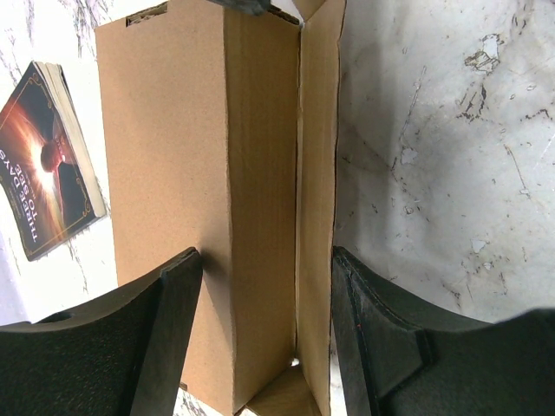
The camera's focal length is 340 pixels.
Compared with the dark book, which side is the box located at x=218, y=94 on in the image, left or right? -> Right
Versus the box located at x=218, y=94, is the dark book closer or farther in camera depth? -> Farther
